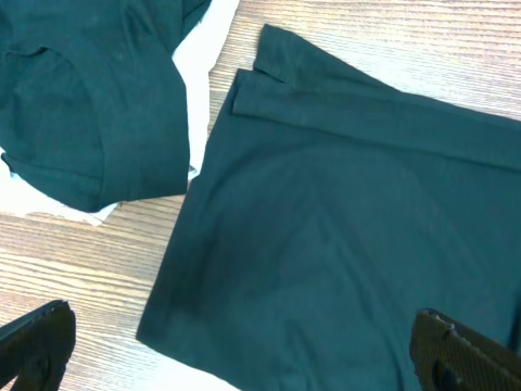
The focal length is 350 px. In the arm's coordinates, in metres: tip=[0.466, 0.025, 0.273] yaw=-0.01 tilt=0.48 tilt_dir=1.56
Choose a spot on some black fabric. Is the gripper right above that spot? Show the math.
Black fabric: pixel (385, 204)
Going straight down, the gripper lands at: (243, 234)
Gap right in the image ≈ 0.150 m
Gap up in the image ≈ 0.032 m
Image right, in the arm's axes = (cos(yaw), sin(yaw)) = (cos(-0.01), sin(-0.01)) = (1.000, -0.010)
Image up, in the arm's axes = (-sin(yaw), cos(yaw)) = (0.010, 1.000)
Move = gap right * image right + gap up * image up = 0.150 * (1.000, -0.010) + 0.032 * (0.010, 1.000) = (0.150, 0.030) m
New position = tip + move = (0.466, 0.025) + (0.150, 0.030) = (0.616, 0.055) m
Distance to move = sqrt(0.150^2 + 0.030^2) = 0.153 m
Lined up (within 0.02 m)? 0.153 >= 0.02, so no
